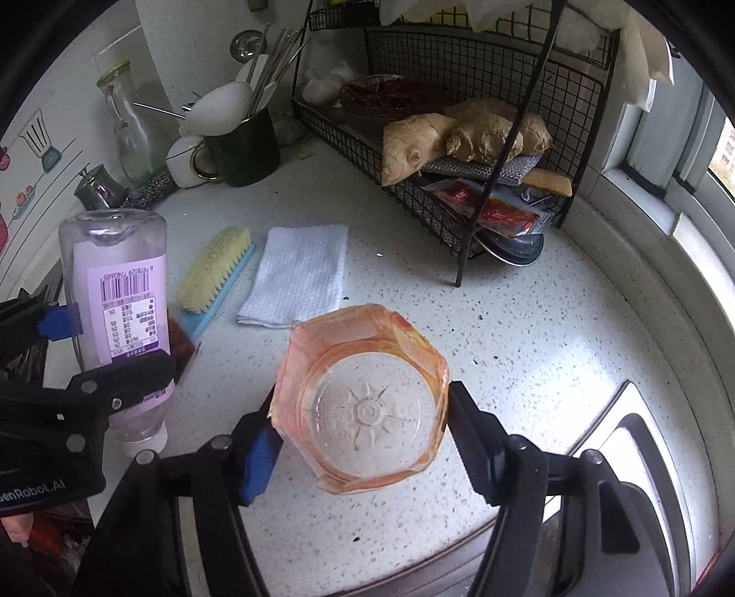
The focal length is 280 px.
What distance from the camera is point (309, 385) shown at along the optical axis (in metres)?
0.084

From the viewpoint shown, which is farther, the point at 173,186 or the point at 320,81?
the point at 173,186

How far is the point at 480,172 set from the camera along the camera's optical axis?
17.4cm

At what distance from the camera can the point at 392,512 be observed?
0.130 meters

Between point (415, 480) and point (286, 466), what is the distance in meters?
0.079

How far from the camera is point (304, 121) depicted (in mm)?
326

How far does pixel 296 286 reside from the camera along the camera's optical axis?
20.8 centimetres

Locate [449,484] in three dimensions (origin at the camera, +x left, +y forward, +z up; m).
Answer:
(-0.047, 0.136, -0.101)

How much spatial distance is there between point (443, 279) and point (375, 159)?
0.437 ft

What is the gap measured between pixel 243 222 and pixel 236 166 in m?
0.088

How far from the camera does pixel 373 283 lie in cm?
21.1

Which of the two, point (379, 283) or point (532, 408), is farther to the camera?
point (379, 283)

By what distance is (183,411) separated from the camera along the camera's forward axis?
0.168m

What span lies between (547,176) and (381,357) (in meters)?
0.211

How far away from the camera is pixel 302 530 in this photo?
12.6cm

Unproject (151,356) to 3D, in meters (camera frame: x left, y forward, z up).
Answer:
(0.077, 0.075, -0.016)

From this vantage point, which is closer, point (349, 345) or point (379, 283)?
point (349, 345)
